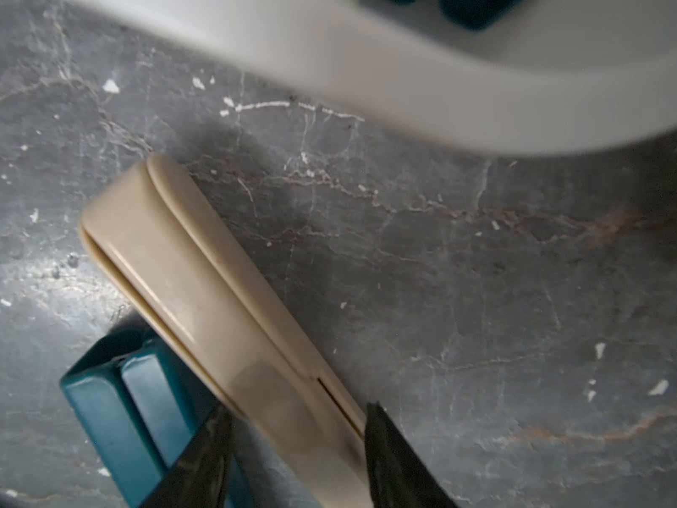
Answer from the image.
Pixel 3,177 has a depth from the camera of 7.8cm.
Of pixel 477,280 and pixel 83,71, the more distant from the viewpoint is pixel 477,280.
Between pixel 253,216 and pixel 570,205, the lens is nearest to pixel 253,216.
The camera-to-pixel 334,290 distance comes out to 11.4cm.
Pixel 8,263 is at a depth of 8.4cm.
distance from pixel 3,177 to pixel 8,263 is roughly 2.7cm
